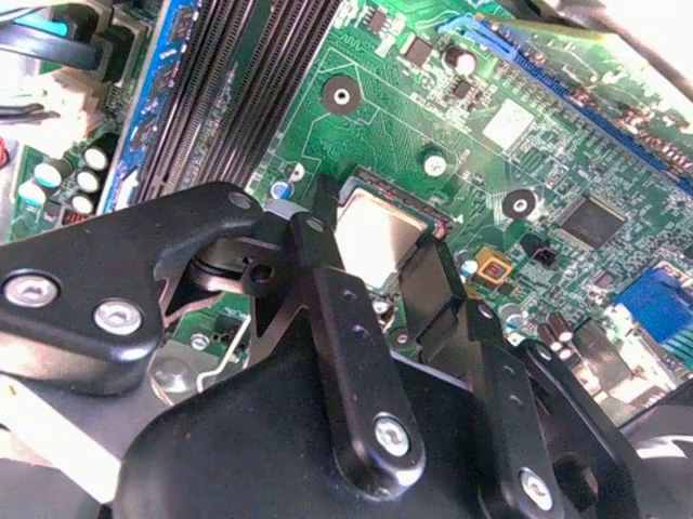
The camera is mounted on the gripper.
**Does pixel column 484, row 231 sit beyond the 90mm mark from the camera?**
yes

**Tell me if pixel column 409, row 491 is beyond 30mm from the camera.**
yes

**How long would a straight line from pixel column 233, row 428 to pixel column 409, row 491 be, in mm? No need to be exact.**
about 29mm

